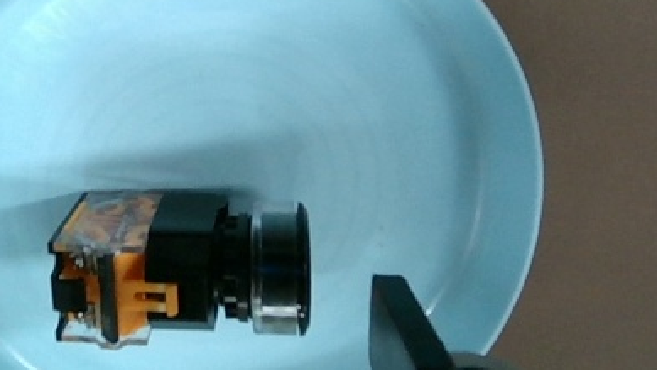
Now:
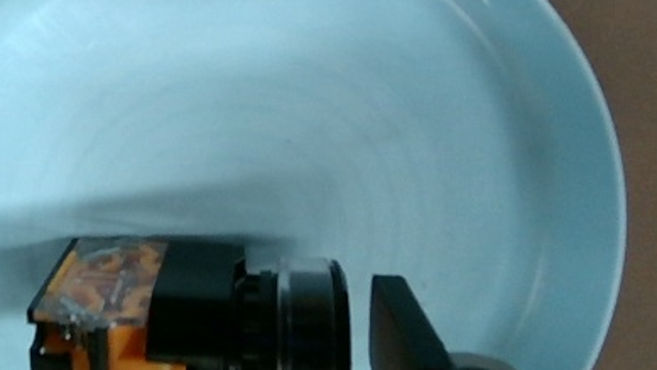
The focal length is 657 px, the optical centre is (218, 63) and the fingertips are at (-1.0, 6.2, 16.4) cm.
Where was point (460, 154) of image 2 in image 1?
[408, 119]
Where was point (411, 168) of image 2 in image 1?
[367, 129]
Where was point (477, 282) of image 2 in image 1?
[425, 228]
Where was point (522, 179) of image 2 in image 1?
[461, 141]
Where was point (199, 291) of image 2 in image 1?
[188, 227]
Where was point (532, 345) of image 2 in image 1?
[471, 278]
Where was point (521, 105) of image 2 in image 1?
[458, 77]
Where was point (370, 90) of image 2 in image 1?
[332, 65]
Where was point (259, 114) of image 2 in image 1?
[237, 84]
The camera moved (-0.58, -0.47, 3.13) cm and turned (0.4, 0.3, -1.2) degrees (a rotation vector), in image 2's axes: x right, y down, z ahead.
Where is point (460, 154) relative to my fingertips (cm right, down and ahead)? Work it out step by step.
Same point in image 1: (408, 119)
Lens distortion: small
Without the rotation = (408, 119) rotated by (-0.4, -0.3, 1.2) degrees = (403, 127)
Disparity in x = 403 − 460 = -57 px
Pixels from centre = 403 − 218 = 185 px
Depth = (focal length × move right − pixels from centre × move ahead) ÷ disparity = (657 × (-0.58) − 185 × 3.13) ÷ (-57) = (-381.06 − 579.05) ÷ (-57) = -960.11 ÷ (-57) = 16.8 cm
Right of the camera = (x − centre x) × depth ÷ focal length = (460 − 218) × 16.8 ÷ 657 = 6.2 cm
Down from the camera = (y − centre y) × depth ÷ focal length = (154 − 63) × 16.8 ÷ 657 = 2.3 cm
Offset = (right, down, depth) − fingertips = (6.2, 2.3, 16.8) − (-1.0, 6.2, 16.4) = (7.2, -3.9, 0.4) cm
Would closing now pinch that exact spot? no
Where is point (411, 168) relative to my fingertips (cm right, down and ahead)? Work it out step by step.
Same point in image 1: (367, 129)
Lens distortion: small
Without the rotation = (367, 129) rotated by (-0.4, -0.3, 1.2) degrees = (362, 137)
Disparity in x = 362 − 411 = -49 px
Pixels from centre = 362 − 218 = 144 px
Depth = (focal length × move right − pixels from centre × move ahead) ÷ disparity = (657 × (-0.58) − 144 × 3.13) ÷ (-49) = (-381.06 − 450.72) ÷ (-49) = -831.78 ÷ (-49) = 17.0 cm
Right of the camera = (x − centre x) × depth ÷ focal length = (411 − 218) × 17.0 ÷ 657 = 5.0 cm
Down from the camera = (y − centre y) × depth ÷ focal length = (168 − 63) × 17.0 ÷ 657 = 2.7 cm
Offset = (right, down, depth) − fingertips = (5.0, 2.7, 17.0) − (-1.0, 6.2, 16.4) = (6.0, -3.5, 0.6) cm
Would closing now pinch that exact spot? no
